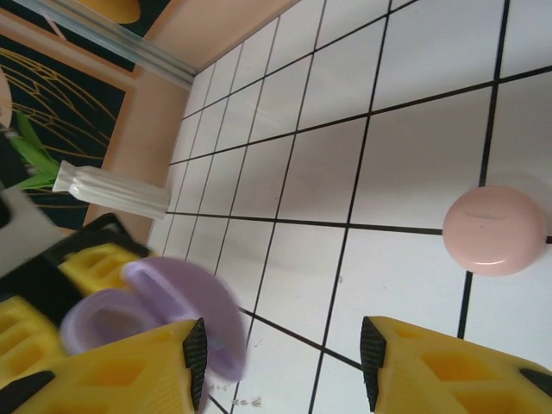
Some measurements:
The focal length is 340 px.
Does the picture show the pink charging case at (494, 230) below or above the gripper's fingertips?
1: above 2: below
1: above
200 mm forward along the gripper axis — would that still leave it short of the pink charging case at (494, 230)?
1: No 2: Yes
1: No
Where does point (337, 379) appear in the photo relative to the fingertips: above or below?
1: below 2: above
1: below
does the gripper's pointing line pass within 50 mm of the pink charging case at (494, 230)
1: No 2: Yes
1: No
